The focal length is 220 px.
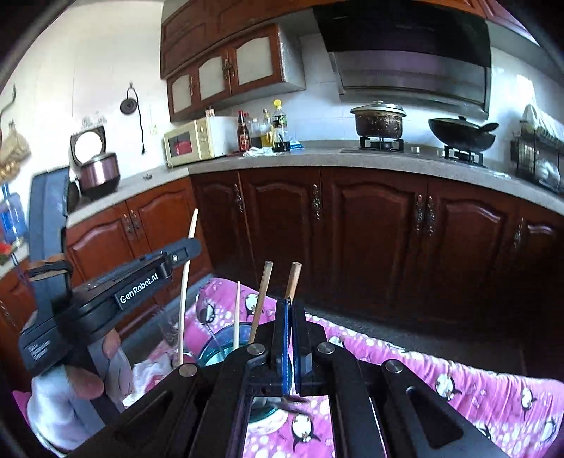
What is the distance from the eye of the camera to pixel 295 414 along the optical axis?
0.254 metres

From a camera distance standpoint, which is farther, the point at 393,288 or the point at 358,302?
the point at 358,302

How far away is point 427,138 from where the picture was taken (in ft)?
2.877

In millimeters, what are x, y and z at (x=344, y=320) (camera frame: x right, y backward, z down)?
(303, -1023, 353)

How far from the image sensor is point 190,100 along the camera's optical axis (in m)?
1.179

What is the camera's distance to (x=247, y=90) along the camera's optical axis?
0.979 meters

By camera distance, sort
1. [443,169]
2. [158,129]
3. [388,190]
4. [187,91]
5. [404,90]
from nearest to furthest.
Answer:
[443,169], [388,190], [404,90], [187,91], [158,129]

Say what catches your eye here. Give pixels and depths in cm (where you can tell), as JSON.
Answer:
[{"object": "pot", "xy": [378, 121], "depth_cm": 69.4}, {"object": "wok", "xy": [458, 135]}, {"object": "microwave", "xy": [197, 141], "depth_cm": 119.0}, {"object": "pink penguin cloth", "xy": [475, 388]}]

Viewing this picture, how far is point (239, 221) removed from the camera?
3.572 feet

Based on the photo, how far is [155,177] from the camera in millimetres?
970

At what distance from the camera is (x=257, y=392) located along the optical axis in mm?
67

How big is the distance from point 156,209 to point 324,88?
118.6 centimetres

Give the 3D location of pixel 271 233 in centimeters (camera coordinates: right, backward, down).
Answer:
(-5.8, -102.4, -8.2)

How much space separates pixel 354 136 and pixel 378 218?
0.663m

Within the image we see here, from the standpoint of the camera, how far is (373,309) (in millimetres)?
936

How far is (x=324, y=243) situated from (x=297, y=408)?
71.2cm

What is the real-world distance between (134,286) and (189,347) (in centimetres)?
33.9

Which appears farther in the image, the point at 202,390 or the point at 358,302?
the point at 358,302
